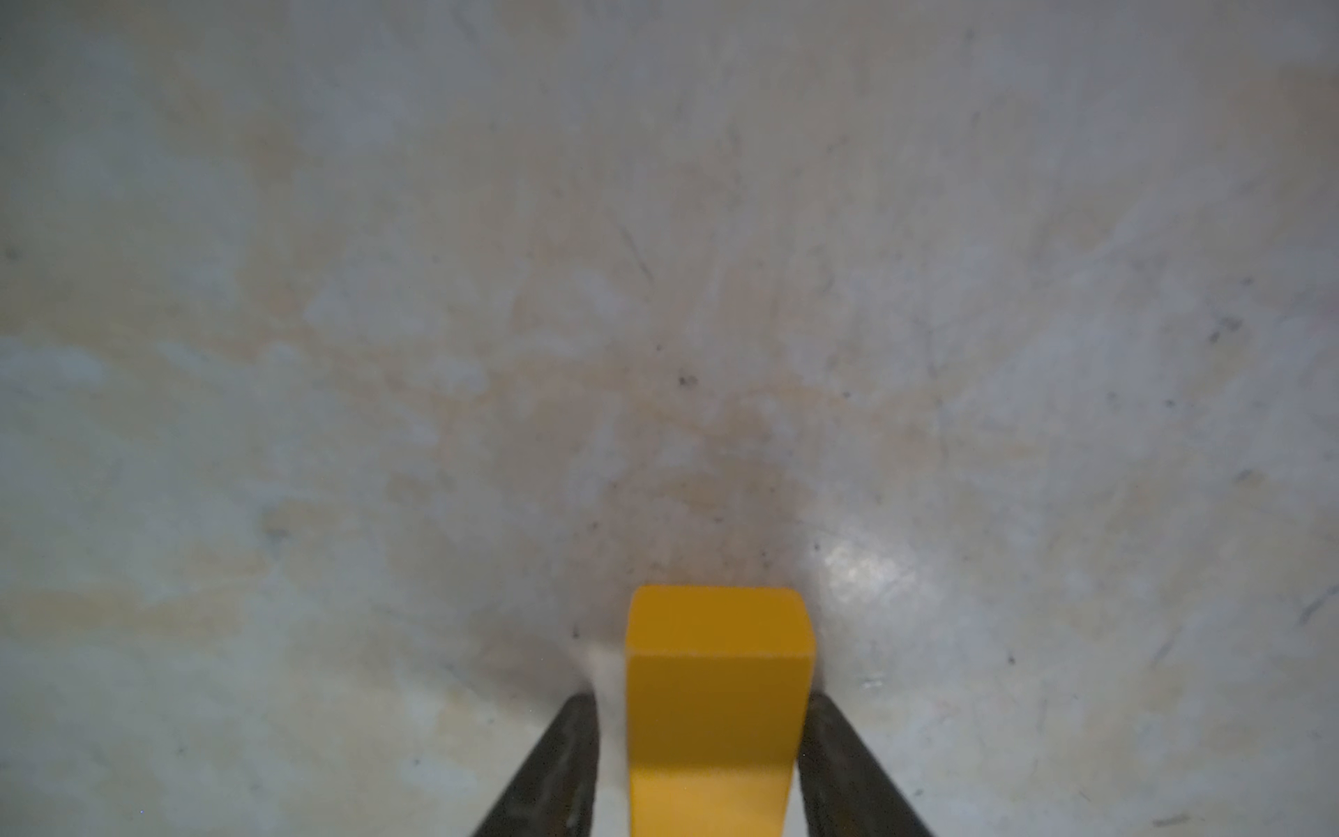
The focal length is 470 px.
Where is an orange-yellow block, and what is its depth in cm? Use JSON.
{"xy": [718, 643], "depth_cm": 6.8}
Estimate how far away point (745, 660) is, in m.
0.067
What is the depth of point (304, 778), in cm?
9.7
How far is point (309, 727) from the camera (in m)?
0.091
